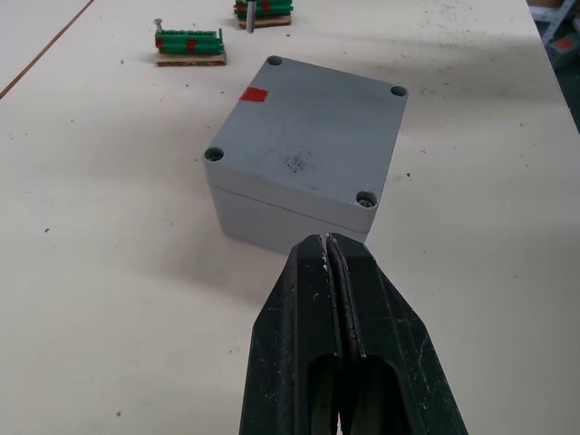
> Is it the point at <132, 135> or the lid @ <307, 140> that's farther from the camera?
The point at <132, 135>.
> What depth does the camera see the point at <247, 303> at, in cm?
16.6 centimetres.
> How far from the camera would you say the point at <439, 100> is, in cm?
25.3 centimetres.
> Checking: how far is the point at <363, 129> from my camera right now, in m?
0.150 metres.
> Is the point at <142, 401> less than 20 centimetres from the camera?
Yes.
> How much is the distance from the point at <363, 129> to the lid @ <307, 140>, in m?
0.025 metres.
